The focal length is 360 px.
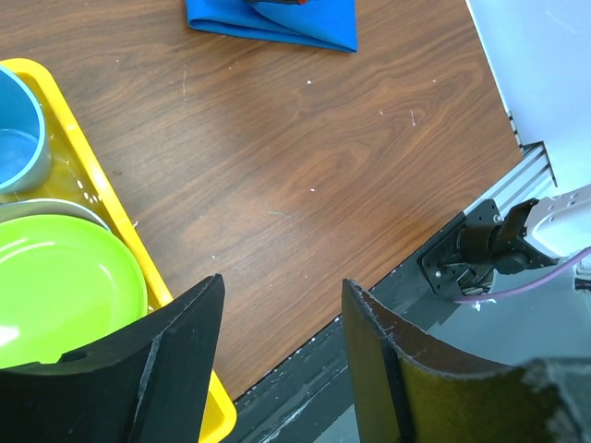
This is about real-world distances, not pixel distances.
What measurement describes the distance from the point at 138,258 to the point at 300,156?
9.26 inches

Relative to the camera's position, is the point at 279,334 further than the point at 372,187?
No

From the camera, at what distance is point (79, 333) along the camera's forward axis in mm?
291

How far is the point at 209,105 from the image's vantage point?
15.98 inches

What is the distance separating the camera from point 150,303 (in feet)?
1.10

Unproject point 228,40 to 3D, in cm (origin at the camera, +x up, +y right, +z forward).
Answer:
(21.6, -8.5, 41.8)

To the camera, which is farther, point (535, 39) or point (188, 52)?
point (535, 39)

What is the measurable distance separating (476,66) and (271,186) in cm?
45.1

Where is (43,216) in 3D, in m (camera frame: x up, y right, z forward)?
(0.006, -0.205, 0.283)

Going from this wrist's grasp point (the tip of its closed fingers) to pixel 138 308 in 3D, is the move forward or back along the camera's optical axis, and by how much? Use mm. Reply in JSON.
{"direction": "forward", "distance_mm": 147}

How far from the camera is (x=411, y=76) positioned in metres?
0.55

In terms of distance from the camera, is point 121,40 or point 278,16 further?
point 278,16

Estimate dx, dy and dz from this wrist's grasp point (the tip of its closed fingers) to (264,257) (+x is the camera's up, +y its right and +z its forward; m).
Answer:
(-0.016, -0.036, 0.286)

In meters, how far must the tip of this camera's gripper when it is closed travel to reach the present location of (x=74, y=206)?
0.23

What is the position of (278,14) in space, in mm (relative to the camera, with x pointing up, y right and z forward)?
(246, -27, 419)

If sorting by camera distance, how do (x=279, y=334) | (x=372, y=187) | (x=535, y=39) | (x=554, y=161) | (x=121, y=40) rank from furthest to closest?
1. (x=554, y=161)
2. (x=535, y=39)
3. (x=372, y=187)
4. (x=279, y=334)
5. (x=121, y=40)

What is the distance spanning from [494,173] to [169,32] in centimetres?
56.2

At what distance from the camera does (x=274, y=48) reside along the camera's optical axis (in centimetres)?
44.5

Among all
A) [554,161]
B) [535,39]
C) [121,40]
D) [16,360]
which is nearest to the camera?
[16,360]

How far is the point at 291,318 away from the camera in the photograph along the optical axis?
448 mm

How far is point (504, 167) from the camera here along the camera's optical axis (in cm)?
65.4

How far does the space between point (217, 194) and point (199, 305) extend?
1.020 ft

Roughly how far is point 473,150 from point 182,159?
1.582 ft

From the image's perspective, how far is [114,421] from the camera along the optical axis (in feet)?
0.20

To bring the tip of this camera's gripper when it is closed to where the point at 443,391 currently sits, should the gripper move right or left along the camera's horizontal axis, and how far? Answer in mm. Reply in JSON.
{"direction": "right", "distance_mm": 27}

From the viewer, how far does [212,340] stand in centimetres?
12.9

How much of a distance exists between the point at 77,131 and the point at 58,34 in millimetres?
126
